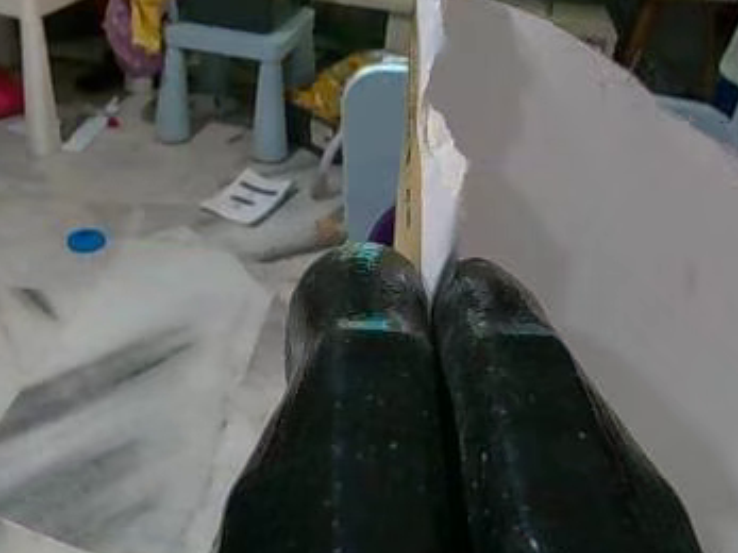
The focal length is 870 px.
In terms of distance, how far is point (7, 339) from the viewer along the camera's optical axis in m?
1.365

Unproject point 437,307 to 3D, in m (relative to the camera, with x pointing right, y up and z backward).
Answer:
(0.007, -0.003, -0.087)

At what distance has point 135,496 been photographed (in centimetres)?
113.7

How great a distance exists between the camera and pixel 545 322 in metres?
0.079

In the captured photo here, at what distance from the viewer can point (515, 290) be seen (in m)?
0.087

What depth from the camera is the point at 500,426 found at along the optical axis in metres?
0.065

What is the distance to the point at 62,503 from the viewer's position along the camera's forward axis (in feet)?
3.669

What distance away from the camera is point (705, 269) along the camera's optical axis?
0.175 meters

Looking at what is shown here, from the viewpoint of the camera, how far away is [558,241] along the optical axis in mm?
149

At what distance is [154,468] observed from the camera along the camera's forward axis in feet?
3.859
